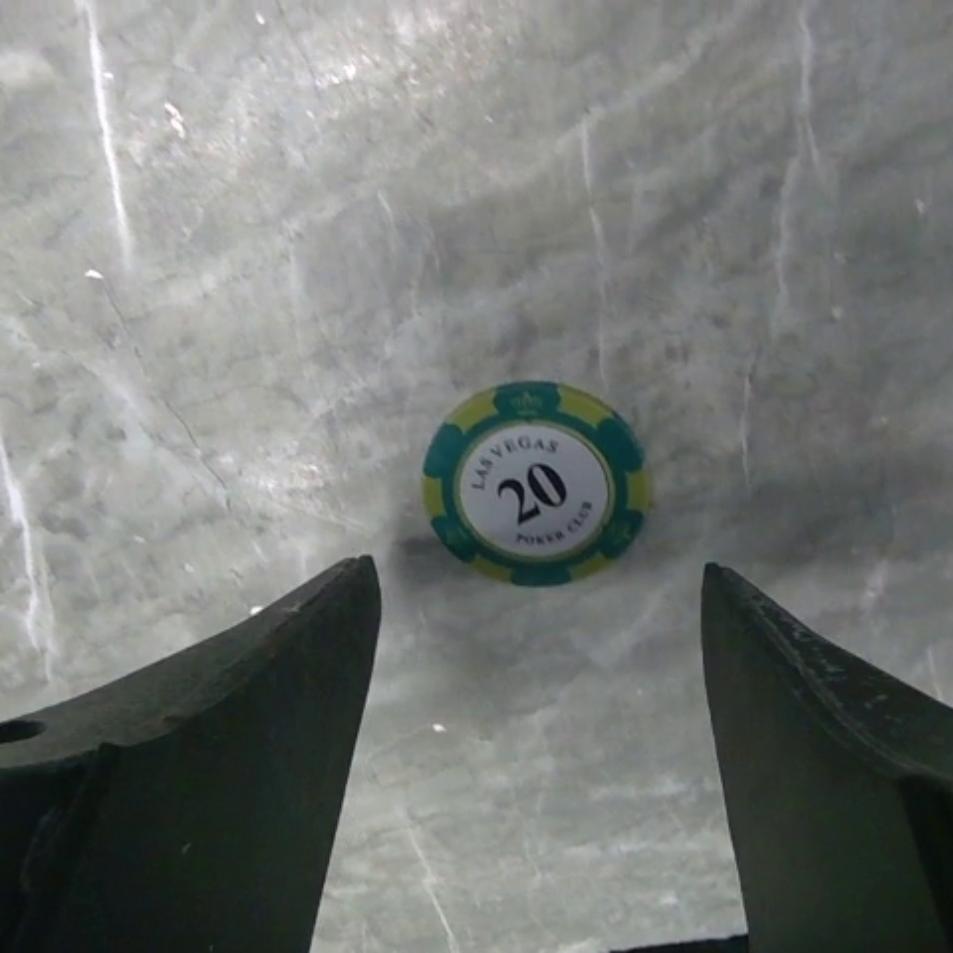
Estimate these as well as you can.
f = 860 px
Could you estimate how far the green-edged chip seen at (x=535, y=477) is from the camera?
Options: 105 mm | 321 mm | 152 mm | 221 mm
152 mm
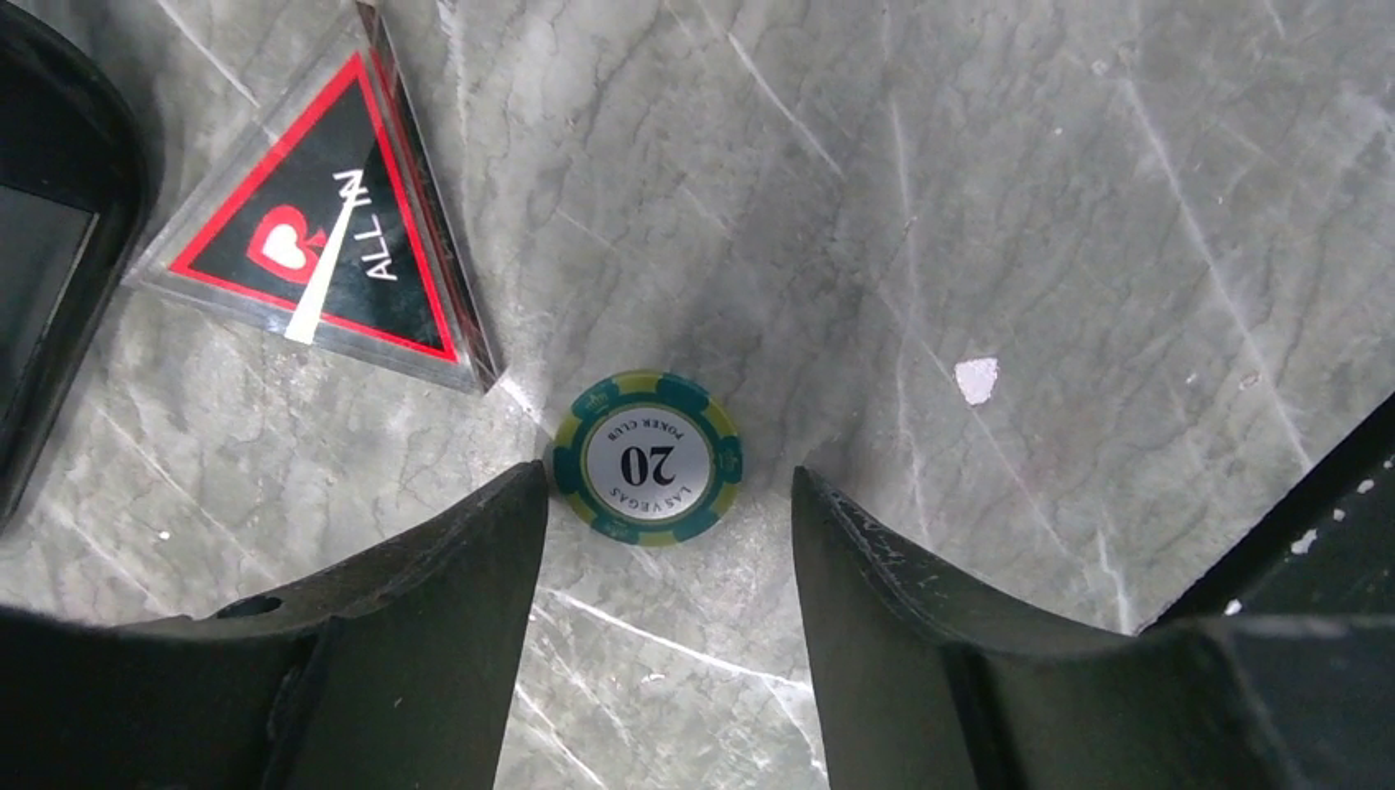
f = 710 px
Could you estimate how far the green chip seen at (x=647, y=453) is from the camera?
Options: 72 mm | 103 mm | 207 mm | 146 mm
146 mm
